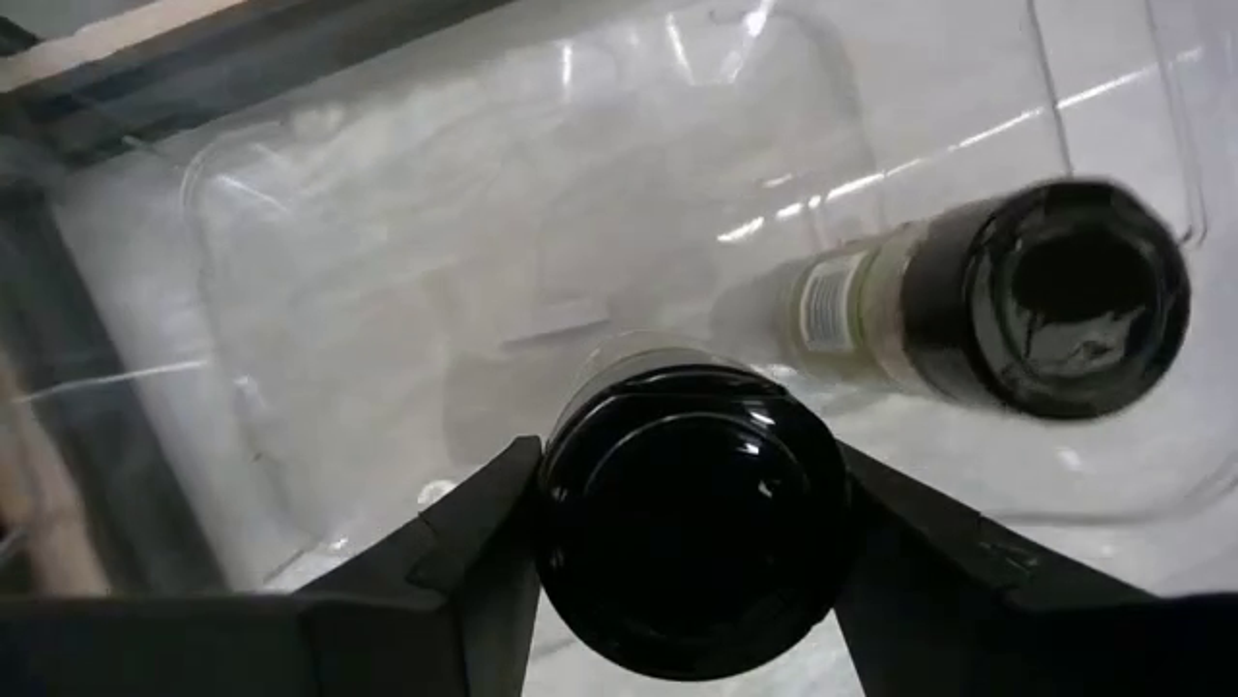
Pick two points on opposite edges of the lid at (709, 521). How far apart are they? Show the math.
True size ≈ 4.2 cm
Edge pixels: (540, 521), (848, 521)
Size in pixels = 848 - 540 = 308 px
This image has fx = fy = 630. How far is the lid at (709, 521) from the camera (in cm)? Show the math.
Depth = focal length · true size / size in pixels = 630 · 4.2 / 308 = 8.6 cm
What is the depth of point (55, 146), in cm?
19.1
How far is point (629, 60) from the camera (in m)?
0.211
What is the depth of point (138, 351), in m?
0.205
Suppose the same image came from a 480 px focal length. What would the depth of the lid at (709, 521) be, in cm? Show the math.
Depth = focal length · true size / size in pixels = 480 · 4.2 / 308 = 6.5 cm
